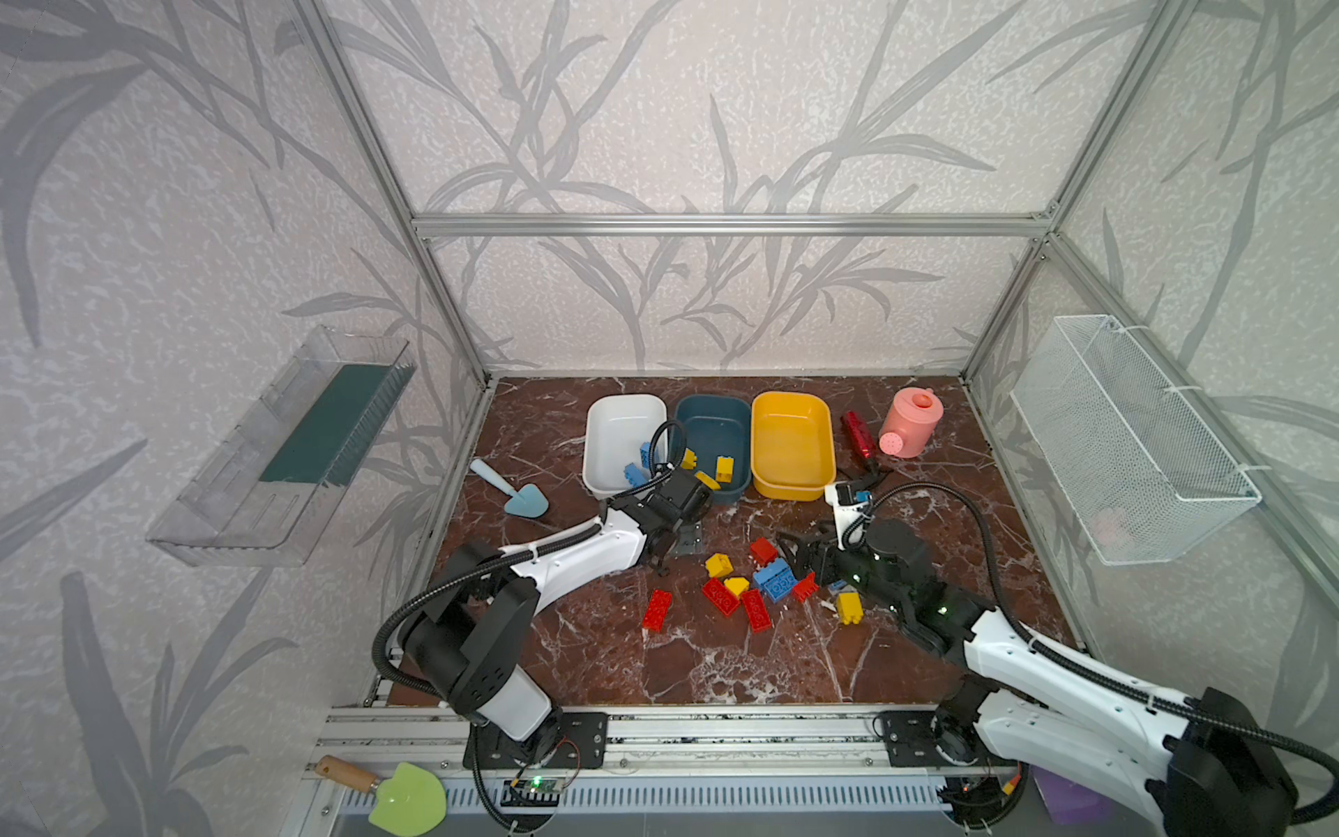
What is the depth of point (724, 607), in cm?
85.8
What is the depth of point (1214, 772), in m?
0.400
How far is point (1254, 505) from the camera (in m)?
0.600
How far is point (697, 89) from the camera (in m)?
0.810
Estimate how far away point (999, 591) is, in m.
0.579
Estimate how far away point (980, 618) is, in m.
0.575
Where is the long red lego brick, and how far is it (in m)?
(659, 608), 0.862 m
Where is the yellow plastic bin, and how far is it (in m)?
(792, 444), 1.087 m
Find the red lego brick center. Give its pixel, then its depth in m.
(725, 600), 0.875 m
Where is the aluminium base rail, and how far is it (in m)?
(657, 762), 0.740 m
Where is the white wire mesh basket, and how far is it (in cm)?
(1158, 496), 62.1 cm
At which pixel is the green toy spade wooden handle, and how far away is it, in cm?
(410, 801), 70.5 cm
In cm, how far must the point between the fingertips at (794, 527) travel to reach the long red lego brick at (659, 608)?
26.9
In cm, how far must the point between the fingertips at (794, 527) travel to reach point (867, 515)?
14.3
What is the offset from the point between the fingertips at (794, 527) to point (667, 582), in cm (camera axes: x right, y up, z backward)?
-20.8, -11.9, -10.6
